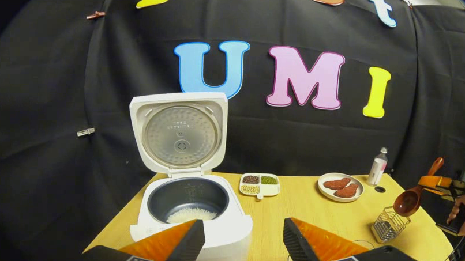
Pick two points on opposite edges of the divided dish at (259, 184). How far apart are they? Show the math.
True size ~ 16.3 cm
Opposite edges: (239, 185), (280, 187)
Size in pixels = sqrt((280 - 239)**2 + (187 - 185)**2) = 41 px
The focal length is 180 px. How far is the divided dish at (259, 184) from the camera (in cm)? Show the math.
Distance from the camera = focal length * true size / size in pixels = 180 * 16.3 / 41 = 71.6 cm
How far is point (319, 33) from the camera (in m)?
0.651
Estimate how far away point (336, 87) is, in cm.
72.7
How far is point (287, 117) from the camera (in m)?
0.781
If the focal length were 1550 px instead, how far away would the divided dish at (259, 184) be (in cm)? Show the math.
Distance from the camera = focal length * true size / size in pixels = 1550 * 16.3 / 41 = 616.2 cm
